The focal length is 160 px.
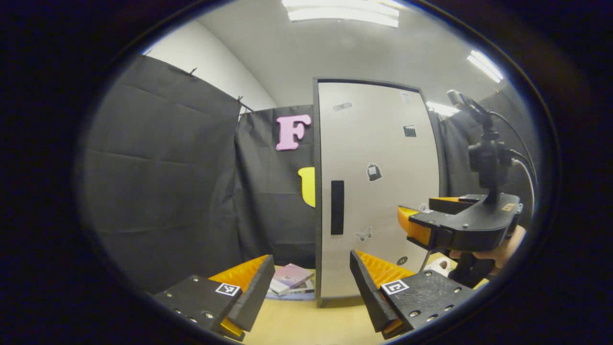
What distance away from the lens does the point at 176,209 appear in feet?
1.968

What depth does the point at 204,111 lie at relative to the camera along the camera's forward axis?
818 millimetres

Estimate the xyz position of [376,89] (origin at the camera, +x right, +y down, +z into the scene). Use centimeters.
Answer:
(23.5, -32.4, 39.8)

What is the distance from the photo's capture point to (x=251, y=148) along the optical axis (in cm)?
114.7

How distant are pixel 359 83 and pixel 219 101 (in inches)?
42.69

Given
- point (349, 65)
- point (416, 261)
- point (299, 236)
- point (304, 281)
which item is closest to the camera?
point (416, 261)

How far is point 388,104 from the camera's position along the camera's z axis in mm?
389

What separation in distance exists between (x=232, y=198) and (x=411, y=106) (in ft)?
4.017

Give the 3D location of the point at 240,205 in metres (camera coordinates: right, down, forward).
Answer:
(-0.497, 0.265, 1.056)

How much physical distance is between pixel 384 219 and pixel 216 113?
4.152 feet

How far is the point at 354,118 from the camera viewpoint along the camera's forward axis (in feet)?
1.294

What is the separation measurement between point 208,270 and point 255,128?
130.1cm

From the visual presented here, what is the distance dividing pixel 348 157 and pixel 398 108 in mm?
267

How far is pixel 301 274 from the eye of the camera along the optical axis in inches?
26.30

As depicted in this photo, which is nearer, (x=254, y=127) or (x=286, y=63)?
(x=254, y=127)

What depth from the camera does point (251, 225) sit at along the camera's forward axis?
3.392 ft

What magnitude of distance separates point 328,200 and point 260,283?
30.8 centimetres

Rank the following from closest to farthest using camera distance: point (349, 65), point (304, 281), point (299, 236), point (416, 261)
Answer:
point (416, 261)
point (304, 281)
point (299, 236)
point (349, 65)

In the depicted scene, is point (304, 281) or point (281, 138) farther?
point (281, 138)

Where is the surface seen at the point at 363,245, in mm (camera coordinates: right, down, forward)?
(160, 223, 363)

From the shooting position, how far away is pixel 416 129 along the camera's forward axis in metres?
0.372

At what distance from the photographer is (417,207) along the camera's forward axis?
1.168 ft
